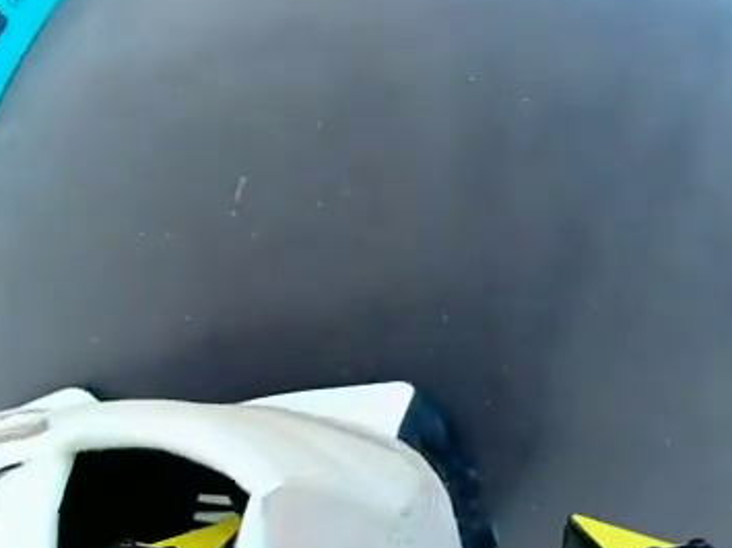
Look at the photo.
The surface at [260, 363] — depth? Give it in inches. Somewhere near 6.5 in.
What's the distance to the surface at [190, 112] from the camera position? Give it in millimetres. It's 213 mm away.
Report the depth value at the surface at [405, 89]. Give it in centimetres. That's 19.7 cm.
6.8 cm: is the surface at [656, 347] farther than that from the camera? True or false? True
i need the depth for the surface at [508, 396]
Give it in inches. Estimated at 5.9 in.
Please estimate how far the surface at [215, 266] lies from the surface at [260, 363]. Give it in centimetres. Just about 4.8 cm.
